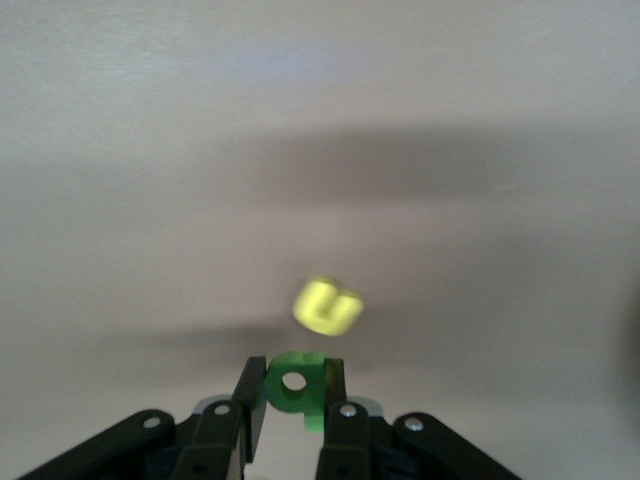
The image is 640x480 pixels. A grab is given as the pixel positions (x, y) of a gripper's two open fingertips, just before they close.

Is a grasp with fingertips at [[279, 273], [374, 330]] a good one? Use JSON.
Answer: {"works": true}

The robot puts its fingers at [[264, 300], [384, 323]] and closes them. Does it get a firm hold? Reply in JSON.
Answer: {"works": true}

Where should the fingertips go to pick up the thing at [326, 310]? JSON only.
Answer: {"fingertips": [[283, 282], [365, 328]]}

